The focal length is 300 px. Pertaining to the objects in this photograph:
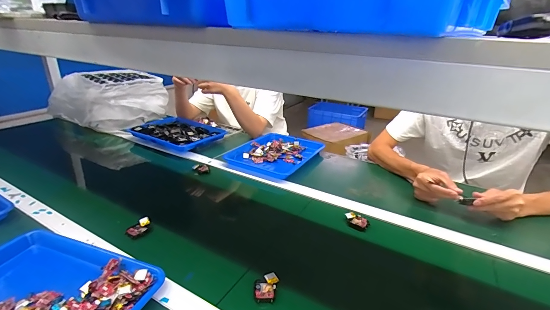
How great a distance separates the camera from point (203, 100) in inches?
51.06

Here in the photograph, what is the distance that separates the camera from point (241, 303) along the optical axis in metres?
0.487

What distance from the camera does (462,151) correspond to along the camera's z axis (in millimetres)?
905

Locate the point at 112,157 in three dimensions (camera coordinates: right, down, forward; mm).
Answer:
(-676, 9, 1226)

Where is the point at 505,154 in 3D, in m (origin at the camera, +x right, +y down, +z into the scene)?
(0.662, -0.001, 0.848)

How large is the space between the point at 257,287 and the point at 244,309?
4.0 cm

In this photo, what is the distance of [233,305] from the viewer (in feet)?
1.594

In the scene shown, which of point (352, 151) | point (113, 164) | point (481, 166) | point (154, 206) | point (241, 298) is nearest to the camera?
point (241, 298)

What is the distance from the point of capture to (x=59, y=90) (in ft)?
4.036

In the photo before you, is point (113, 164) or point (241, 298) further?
point (113, 164)

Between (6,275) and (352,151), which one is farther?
(352,151)

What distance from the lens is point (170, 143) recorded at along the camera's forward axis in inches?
40.89

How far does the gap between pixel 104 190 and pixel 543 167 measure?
243.6cm

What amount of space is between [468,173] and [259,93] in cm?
78.2

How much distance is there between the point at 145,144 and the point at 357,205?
0.762 meters

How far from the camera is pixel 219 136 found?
1.092 metres

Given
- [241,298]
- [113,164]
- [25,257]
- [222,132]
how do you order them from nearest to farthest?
[241,298]
[25,257]
[222,132]
[113,164]

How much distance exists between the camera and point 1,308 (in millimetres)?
437

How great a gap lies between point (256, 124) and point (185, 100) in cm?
31.4

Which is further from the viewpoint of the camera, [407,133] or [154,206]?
[154,206]

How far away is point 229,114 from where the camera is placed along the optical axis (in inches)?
51.51

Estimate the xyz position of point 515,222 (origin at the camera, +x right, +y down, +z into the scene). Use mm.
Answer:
(579, 162, 711)

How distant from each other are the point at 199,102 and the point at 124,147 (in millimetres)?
357
